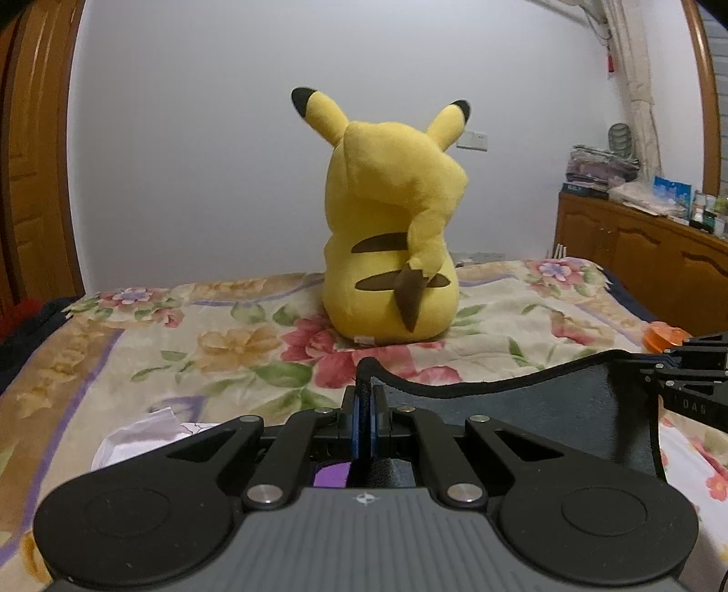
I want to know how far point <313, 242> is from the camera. around 146.0 centimetres
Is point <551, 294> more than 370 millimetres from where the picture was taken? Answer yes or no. yes
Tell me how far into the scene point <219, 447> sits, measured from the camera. around 8.0 centimetres
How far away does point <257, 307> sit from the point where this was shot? around 64.9 centimetres
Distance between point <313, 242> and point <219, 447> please around 143.9 centimetres
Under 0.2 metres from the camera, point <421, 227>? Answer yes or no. no
